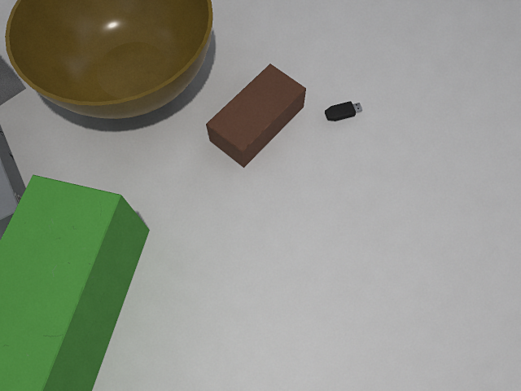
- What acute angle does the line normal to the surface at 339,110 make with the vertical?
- 0 degrees.
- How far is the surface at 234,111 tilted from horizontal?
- 0 degrees.
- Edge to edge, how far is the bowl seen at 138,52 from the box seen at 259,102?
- 0.031 metres.
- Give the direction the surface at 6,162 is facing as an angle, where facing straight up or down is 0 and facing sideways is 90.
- 90 degrees.
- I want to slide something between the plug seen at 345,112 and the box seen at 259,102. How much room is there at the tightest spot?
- 0.018 metres.
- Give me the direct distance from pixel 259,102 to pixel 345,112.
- 0.075 metres.
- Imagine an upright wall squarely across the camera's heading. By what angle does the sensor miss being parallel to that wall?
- 67 degrees.
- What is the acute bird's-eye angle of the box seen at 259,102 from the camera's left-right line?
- 49 degrees.
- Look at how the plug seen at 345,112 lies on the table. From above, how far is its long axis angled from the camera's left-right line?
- 16 degrees.
